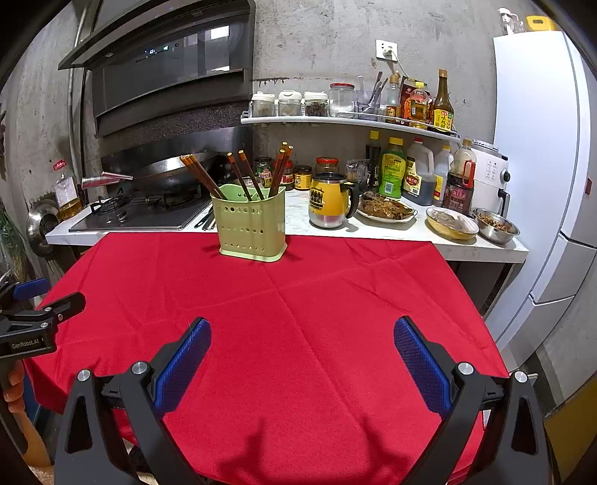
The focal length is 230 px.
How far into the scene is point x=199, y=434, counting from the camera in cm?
17.8 cm
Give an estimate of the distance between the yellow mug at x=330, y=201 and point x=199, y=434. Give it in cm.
52.2 cm
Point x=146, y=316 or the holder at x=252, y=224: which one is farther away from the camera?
The holder at x=252, y=224
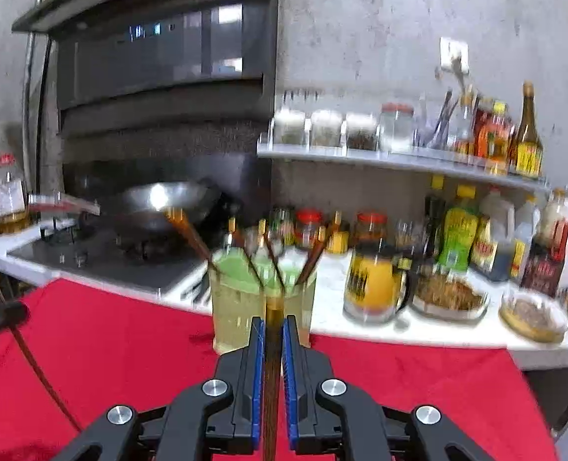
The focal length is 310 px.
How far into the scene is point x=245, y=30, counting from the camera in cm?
71.9 cm
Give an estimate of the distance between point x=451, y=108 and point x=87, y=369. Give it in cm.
91.1 cm
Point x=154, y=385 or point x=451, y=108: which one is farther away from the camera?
Point x=451, y=108
